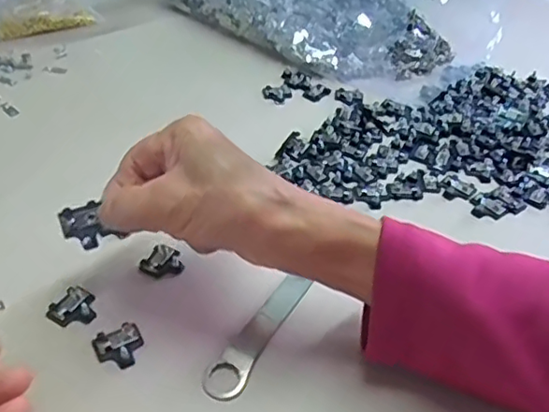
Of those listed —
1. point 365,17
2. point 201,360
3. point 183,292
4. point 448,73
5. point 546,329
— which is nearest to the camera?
point 546,329

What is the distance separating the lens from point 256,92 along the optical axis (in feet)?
1.684

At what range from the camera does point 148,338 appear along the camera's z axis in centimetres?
32.3

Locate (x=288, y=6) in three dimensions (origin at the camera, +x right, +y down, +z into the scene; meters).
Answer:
(0.014, -0.193, 0.574)

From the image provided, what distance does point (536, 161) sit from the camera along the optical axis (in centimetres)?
45.3

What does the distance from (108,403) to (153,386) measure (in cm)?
2.3

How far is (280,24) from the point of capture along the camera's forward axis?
555 millimetres

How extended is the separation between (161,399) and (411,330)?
0.129 m

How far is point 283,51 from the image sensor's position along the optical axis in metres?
0.544

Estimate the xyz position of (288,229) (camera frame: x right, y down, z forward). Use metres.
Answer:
(0.006, 0.011, 0.272)

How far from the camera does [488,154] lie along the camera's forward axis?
457 mm

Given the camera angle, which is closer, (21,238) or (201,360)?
(201,360)

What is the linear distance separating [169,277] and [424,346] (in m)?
0.152

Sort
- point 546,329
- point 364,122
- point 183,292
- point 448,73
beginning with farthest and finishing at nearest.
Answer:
point 448,73 → point 364,122 → point 183,292 → point 546,329

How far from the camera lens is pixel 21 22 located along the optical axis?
55.2 cm

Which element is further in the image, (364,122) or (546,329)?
(364,122)

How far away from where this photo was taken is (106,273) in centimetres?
35.3

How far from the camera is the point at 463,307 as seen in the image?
270mm

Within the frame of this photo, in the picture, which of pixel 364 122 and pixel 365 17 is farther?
pixel 365 17

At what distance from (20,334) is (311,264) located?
164mm

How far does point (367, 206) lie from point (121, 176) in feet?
0.567

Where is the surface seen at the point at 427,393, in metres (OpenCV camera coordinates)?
(0.078, 0.096, 0.303)

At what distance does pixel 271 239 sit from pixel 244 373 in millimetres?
80
